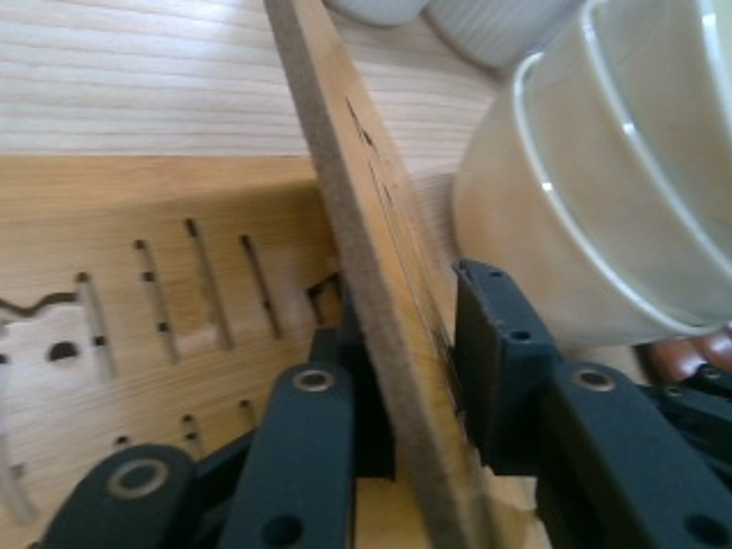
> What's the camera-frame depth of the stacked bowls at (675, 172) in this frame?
0.125 metres
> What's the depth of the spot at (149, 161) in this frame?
0.145 metres
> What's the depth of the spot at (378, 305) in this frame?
0.074 metres
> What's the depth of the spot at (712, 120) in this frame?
0.115 metres
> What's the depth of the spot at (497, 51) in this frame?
0.281 metres
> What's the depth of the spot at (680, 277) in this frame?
0.141 metres
